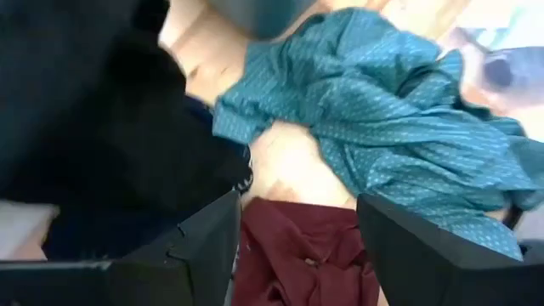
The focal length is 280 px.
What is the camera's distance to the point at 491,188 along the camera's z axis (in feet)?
0.99

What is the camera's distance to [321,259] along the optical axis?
0.34 meters

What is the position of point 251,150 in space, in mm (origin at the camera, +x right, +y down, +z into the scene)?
(-30, -7, 353)

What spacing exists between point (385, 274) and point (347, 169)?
0.27 meters

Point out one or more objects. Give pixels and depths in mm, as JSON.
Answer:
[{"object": "maroon cloth", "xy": [297, 256], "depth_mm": 334}]

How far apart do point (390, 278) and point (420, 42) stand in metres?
0.31

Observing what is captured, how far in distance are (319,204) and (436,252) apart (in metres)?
0.29

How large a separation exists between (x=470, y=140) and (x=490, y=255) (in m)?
0.29

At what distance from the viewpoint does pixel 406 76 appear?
0.31 m

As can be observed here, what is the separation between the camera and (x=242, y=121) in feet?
1.08

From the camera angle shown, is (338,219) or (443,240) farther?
(338,219)

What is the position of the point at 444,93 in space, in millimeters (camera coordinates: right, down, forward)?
(189, -69, 305)

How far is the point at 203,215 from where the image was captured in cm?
8.3

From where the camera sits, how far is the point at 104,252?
0.30 m

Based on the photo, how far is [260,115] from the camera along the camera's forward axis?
343 mm

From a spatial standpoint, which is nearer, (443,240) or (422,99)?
(443,240)

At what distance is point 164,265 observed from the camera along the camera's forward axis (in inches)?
2.03
